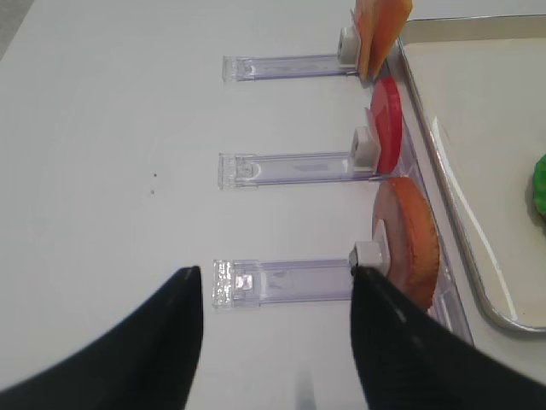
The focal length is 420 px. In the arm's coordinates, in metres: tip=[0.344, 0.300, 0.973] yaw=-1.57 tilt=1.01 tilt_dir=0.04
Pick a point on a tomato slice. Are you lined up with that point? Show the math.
Tomato slice: at (386, 108)
Going straight down, the gripper lands at: (295, 405)
Gap right in the image ≈ 0.084 m
Gap up in the image ≈ 0.201 m
Image right, in the arm's axes = (cos(yaw), sin(yaw)) = (cos(-1.57), sin(-1.57)) = (0.001, -1.000)
Image up, in the arm's axes = (-sin(yaw), cos(yaw)) = (1.000, 0.001)
Move = gap right × image right + gap up × image up = 0.084 × (0.001, -1.000) + 0.201 × (1.000, 0.001) = (0.201, -0.084) m
New position = tip + move = (0.344, 0.300) + (0.201, -0.084) = (0.545, 0.216) m
Length of the move = √(0.201² + (-0.084)²) = 0.218 m
Lined up (within 0.02 m)? 0.218 ≥ 0.02, so no
